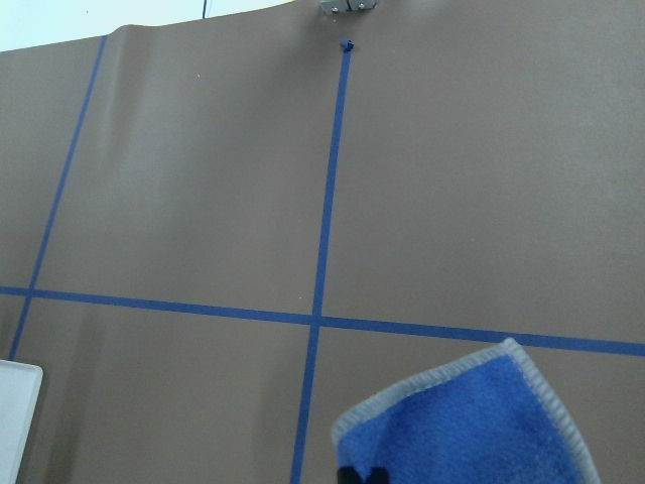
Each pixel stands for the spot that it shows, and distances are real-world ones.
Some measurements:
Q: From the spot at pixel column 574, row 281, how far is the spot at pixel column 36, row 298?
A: ~62.3 centimetres
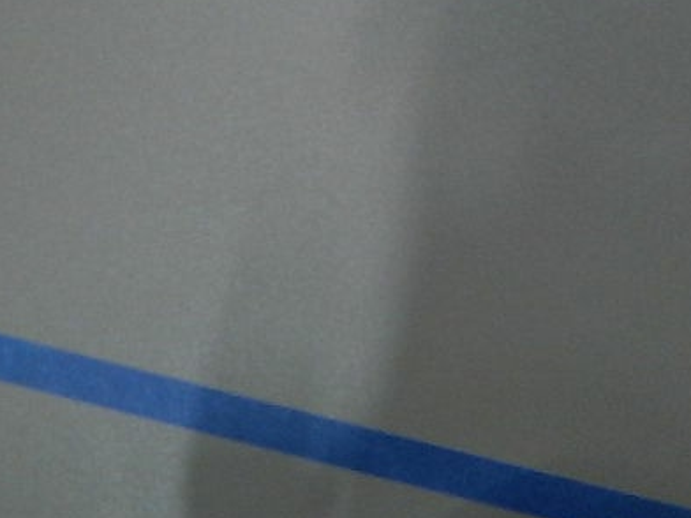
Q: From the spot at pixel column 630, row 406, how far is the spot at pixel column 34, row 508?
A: ~13.7 centimetres
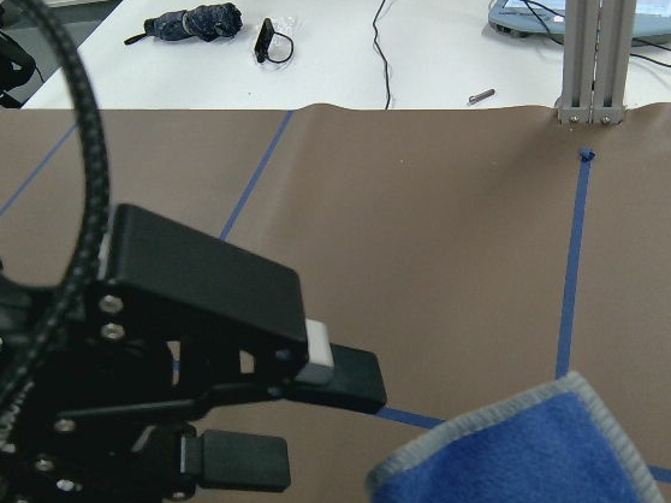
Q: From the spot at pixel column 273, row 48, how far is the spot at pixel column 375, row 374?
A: ~102.9 centimetres
